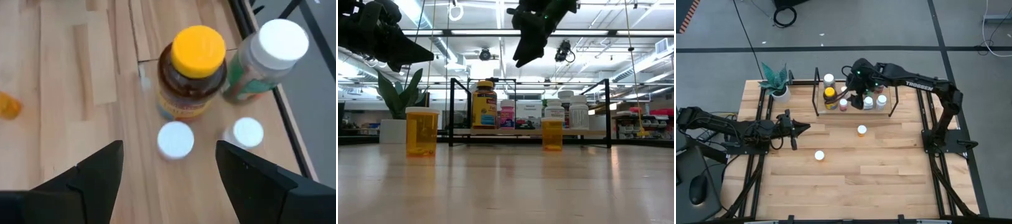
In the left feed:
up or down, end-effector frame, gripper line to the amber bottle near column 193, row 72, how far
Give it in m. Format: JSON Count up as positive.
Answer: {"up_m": 0.027}
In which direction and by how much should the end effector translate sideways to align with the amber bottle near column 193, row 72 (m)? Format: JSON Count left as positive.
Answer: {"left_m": -0.025}
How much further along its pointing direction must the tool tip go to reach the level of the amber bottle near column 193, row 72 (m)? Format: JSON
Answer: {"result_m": 0.082}
